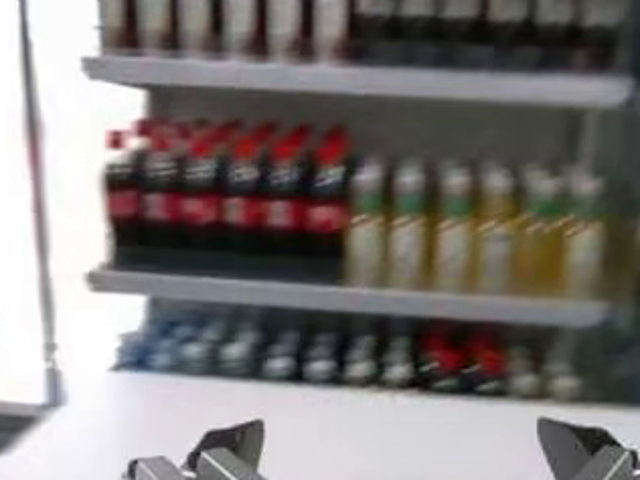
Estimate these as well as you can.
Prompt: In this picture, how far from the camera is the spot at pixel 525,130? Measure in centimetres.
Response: 136.8

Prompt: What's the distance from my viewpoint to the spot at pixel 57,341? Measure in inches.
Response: 44.8

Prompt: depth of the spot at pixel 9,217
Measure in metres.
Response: 1.897

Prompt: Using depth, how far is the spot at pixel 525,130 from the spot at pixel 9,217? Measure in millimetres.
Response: 1393

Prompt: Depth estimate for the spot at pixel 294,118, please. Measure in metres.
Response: 1.417

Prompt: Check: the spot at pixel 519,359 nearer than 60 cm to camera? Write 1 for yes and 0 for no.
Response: 0

